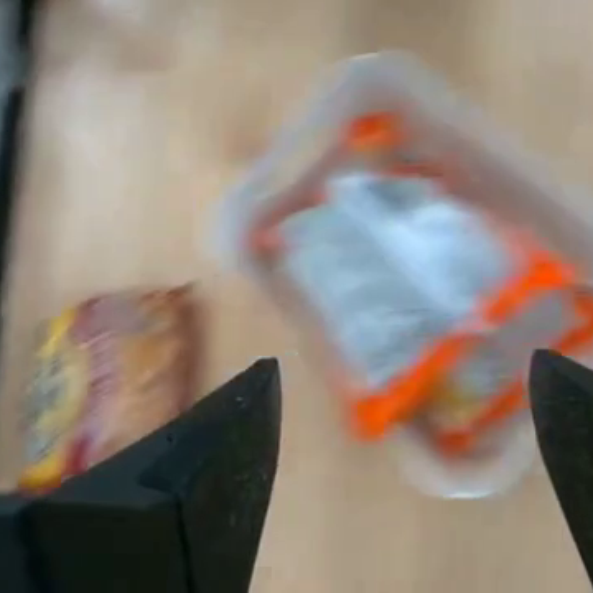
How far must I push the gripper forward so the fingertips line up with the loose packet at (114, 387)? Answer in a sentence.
Along the gripper's pointing direction, the loose packet at (114, 387) lies ahead of the fingertips by 20.4 cm.
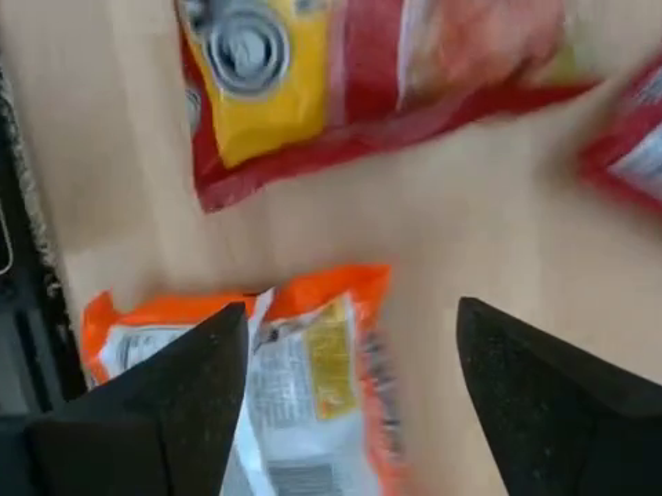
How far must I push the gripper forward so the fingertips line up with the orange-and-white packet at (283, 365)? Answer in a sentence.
Along the gripper's pointing direction, the orange-and-white packet at (283, 365) lies ahead of the fingertips by 4.0 cm.
